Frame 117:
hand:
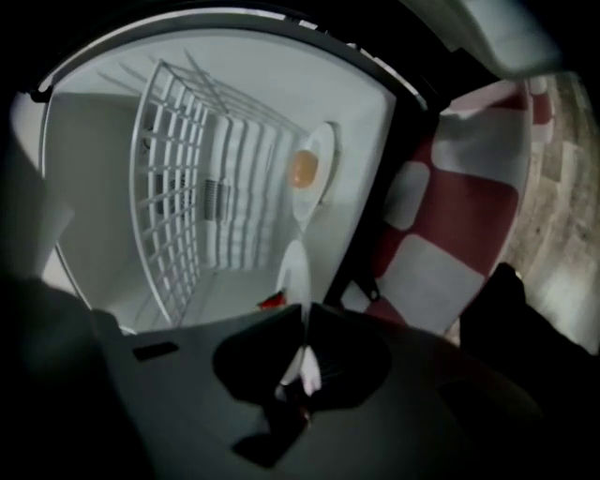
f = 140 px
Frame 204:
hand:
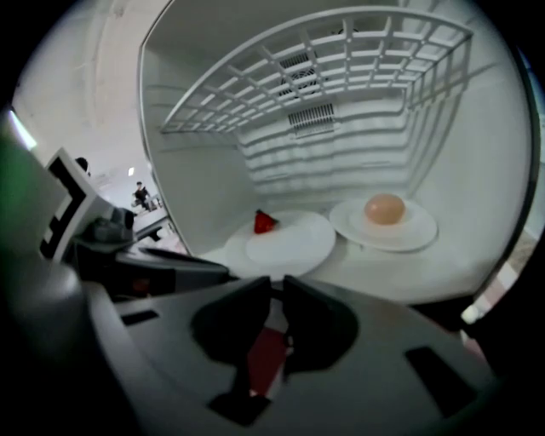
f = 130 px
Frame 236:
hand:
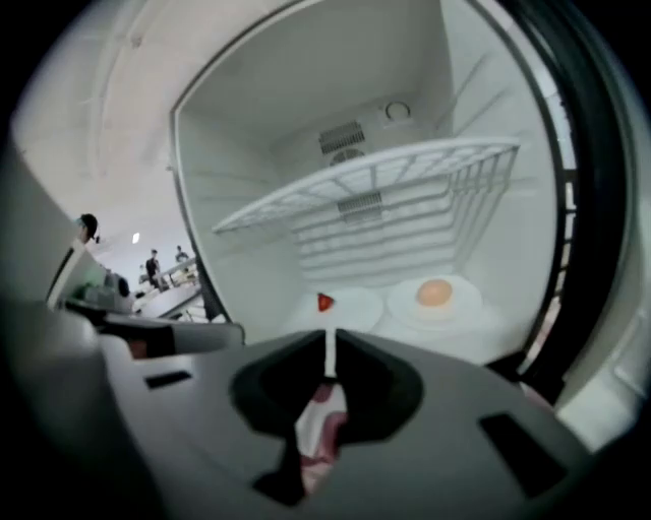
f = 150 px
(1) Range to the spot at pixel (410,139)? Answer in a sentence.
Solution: I'd say 22.1 cm.
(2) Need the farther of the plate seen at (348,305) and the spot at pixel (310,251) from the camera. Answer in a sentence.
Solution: That would be the spot at pixel (310,251).
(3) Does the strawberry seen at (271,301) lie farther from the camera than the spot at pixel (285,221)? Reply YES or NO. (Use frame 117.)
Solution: NO
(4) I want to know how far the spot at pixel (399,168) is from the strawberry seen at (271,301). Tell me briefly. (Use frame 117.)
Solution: Estimated: 20.9 cm.
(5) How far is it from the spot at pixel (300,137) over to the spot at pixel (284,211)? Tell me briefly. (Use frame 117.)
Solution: About 16.1 cm.
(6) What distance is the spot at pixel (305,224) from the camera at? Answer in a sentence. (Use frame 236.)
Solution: It's 33.5 cm away.
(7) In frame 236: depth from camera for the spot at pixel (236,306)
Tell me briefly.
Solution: Roughly 19.7 cm.
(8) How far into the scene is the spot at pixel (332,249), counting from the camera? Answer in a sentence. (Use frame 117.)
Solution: The camera is 15.1 cm from the spot at pixel (332,249).
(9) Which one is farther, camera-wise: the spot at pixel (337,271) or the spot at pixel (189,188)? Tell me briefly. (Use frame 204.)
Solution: The spot at pixel (189,188), by depth.
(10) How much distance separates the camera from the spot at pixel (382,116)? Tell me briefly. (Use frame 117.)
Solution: 9.0 cm from the camera.
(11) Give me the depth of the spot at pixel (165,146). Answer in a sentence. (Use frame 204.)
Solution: The depth is 14.3 cm.
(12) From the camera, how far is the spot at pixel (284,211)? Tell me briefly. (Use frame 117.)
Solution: About 31.6 cm.
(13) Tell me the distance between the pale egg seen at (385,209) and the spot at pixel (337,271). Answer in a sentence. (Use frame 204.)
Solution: They're about 10.1 cm apart.
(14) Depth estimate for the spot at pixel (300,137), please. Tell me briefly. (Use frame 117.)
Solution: About 24.9 cm.
